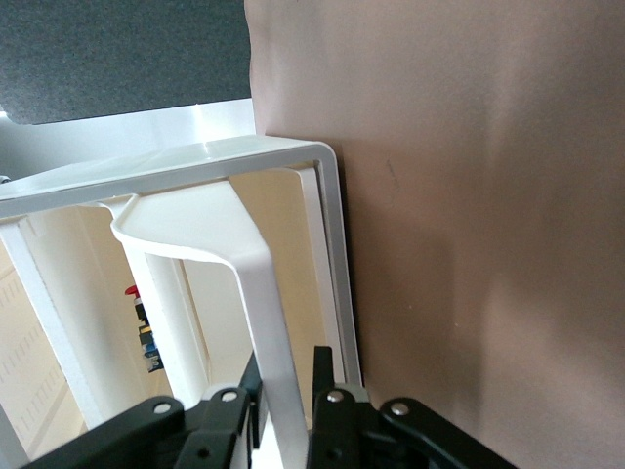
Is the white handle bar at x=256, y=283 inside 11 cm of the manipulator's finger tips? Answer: Yes.
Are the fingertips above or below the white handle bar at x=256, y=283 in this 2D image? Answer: Below.
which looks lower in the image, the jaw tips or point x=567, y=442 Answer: Point x=567, y=442.
